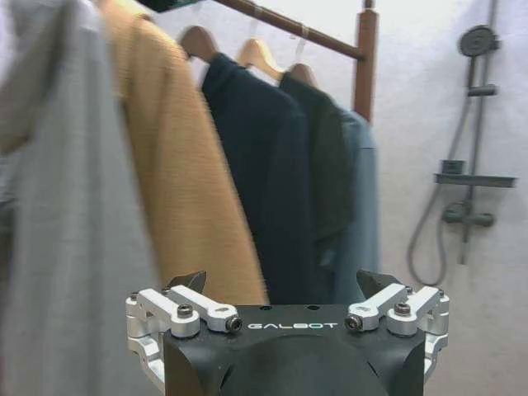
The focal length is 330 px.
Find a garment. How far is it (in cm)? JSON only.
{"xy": [261, 124], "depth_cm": 43.0}
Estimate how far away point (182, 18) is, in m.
2.204
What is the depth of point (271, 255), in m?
0.409
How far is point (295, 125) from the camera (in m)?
0.404
